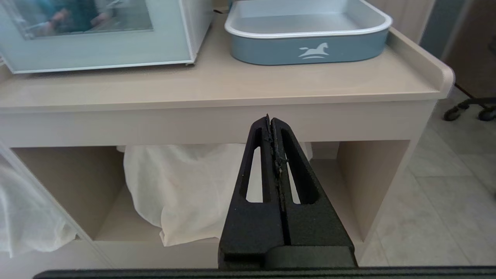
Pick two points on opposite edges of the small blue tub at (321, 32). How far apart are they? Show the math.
Real span ≈ 30.4 cm
Opposite edges: (229, 32), (388, 32)
Apparent span = 388 - 229 = 159 px
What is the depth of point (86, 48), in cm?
48.2
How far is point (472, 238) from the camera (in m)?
1.107
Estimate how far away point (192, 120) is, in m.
0.445
